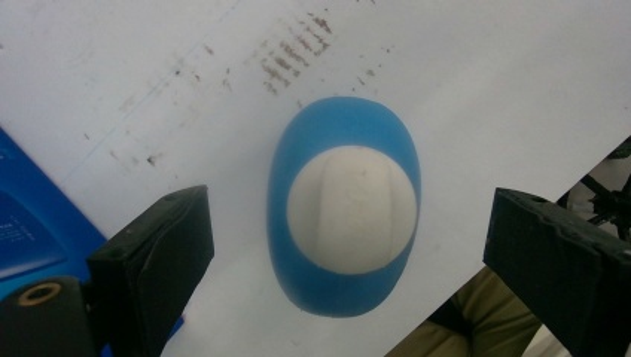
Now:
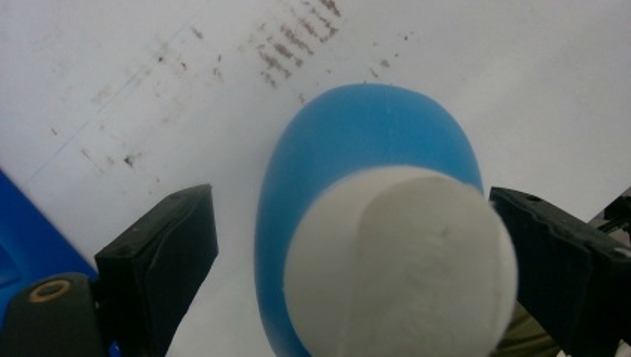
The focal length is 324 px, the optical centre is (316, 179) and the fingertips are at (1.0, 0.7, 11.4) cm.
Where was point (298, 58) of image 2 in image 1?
[295, 70]
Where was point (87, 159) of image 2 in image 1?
[114, 160]
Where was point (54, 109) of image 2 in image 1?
[86, 117]
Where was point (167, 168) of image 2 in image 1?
[184, 166]
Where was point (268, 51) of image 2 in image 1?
[270, 64]
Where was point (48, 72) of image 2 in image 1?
[81, 85]
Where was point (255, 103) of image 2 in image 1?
[259, 109]
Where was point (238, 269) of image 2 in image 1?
[252, 243]
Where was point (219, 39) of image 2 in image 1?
[227, 54]
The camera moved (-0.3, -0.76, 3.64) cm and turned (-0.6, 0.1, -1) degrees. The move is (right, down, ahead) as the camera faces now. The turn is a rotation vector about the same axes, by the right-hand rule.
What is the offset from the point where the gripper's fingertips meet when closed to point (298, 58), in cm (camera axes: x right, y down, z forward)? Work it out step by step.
In image 1: (295, 70)
Lens distortion: small
With the camera's turn undone = (295, 70) rotated by (0.6, -0.1, 1) degrees = (296, 66)
Shift in y = 66 − 58 = 8 px, too small to triangulate
Estimated depth ≈ 22.7 cm
Right of the camera = (x − centre x) × depth ÷ focal length = (298 − 316) × 22.7 ÷ 324 = -1.3 cm
Down from the camera = (y − centre y) × depth ÷ focal length = (58 − 179) × 22.7 ÷ 324 = -8.5 cm
From the fingertips = (right, down, depth) − fingertips = (-1.3, -8.5, 22.7) − (1.0, 0.7, 11.4) = (-2.3, -9.2, 11.3) cm
Would closing now pinch that exact spot? no
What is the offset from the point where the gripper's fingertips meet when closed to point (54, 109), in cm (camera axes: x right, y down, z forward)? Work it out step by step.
In image 1: (86, 117)
Lens distortion: small
With the camera's turn undone = (86, 117) rotated by (0.6, -0.1, 1) degrees = (86, 109)
Shift in x = 86 − 54 = 32 px
Pixels from centre = 86 − 316 = -230 px
Depth = (focal length × move right − pixels from centre × move ahead) ÷ shift = (324 × (-0.3) − (-230) × 3.64) ÷ 32 = (-97.2 − (-837.2)) ÷ 32 = 740 ÷ 32 = 23.1 cm
Right of the camera ≈ -18.9 cm
Down from the camera ≈ -5.0 cm
From the fingertips = (right, down, depth) − fingertips = (-18.9, -5.0, 23.1) − (1.0, 0.7, 11.4) = (-19.9, -5.7, 11.7) cm
Would closing now pinch that exact spot? no
